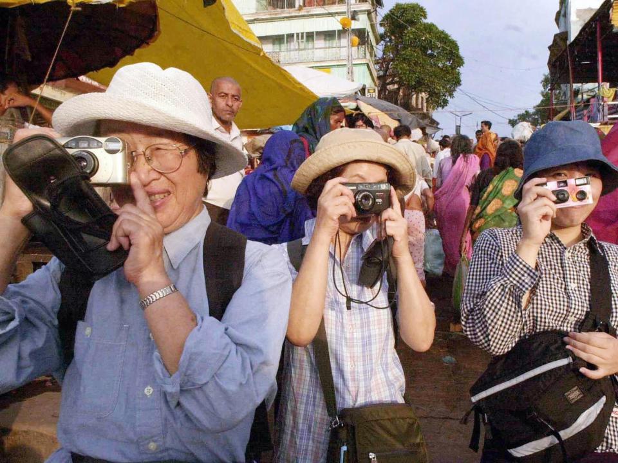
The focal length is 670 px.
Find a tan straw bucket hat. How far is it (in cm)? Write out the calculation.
Location: (352, 152)
Edges: (300, 164), (407, 157)
Size in pixels = sqrt((407 - 300)^2 + (164 - 157)^2) = 107 px
Real size: about 24.3 cm
Distance = focal length * real size / size in pixels = 670 * 24.3 / 107 = 152.2 cm
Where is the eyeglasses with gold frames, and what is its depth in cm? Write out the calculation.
Location: (161, 157)
Edges: (129, 157), (194, 146)
Size in pixels = sqrt((194 - 129)^2 + (157 - 146)^2) = 66 px
Real size: about 11.9 cm
Distance = focal length * real size / size in pixels = 670 * 11.9 / 66 = 120.8 cm
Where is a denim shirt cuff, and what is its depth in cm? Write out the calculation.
Location: (192, 361)
Edges: (167, 397), (219, 322)
Size in pixels = sqrt((219 - 167)^2 + (397 - 322)^2) = 91 px
Real size: about 13.9 cm
Distance = focal length * real size / size in pixels = 670 * 13.9 / 91 = 102.3 cm
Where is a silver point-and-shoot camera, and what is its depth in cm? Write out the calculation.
Location: (100, 157)
Edges: (63, 137), (128, 174)
Size in pixels = sqrt((128 - 63)^2 + (174 - 137)^2) = 75 px
Real size: about 12.3 cm
Distance = focal length * real size / size in pixels = 670 * 12.3 / 75 = 109.9 cm
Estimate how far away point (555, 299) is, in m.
1.441
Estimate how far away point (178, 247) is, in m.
1.192
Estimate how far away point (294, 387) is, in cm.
143.0
